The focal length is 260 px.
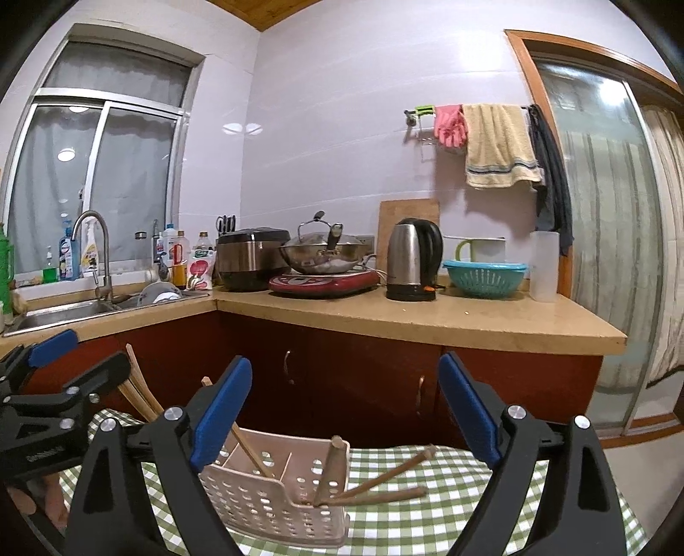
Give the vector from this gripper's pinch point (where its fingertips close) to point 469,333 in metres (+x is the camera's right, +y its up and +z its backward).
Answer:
(0.229, -0.047, -0.311)

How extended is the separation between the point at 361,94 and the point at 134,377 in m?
1.395

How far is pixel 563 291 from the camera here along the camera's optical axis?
71.9 cm

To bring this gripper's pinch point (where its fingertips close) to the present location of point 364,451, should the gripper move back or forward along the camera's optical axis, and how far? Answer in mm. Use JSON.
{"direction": "forward", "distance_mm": 268}

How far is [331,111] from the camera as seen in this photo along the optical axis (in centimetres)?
113.8

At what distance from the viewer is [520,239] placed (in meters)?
0.821

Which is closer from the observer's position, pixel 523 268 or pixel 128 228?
pixel 523 268

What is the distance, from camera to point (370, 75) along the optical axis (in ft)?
3.290

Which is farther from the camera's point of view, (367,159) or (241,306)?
(367,159)

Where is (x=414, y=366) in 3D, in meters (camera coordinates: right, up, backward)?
(0.145, -0.162, -0.518)

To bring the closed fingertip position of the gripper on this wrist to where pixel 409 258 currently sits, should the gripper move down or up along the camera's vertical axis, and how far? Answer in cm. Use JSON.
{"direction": "up", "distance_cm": 11.8}

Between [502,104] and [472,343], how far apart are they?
92.9 cm

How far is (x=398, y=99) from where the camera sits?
967mm

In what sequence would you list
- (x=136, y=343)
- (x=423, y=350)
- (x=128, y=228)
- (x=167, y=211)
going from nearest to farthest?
(x=423, y=350)
(x=136, y=343)
(x=128, y=228)
(x=167, y=211)

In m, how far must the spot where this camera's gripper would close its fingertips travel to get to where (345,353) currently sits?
0.480

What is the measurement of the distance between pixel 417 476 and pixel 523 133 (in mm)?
1083

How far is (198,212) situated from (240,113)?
2.592 feet

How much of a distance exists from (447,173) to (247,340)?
96.5 cm

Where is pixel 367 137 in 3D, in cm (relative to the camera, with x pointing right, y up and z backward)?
(10.9, 70.1, -106.8)

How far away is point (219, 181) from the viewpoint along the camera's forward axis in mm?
1369

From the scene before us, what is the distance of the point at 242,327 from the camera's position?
2.531 feet

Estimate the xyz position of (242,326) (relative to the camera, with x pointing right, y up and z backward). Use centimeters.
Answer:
(-31.6, -11.8, -77.0)

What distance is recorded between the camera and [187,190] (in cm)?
118.8

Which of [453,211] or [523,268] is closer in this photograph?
[523,268]

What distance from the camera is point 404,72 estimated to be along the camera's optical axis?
92.0 centimetres

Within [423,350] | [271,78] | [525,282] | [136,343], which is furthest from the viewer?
[271,78]

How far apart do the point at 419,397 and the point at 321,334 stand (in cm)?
26.9
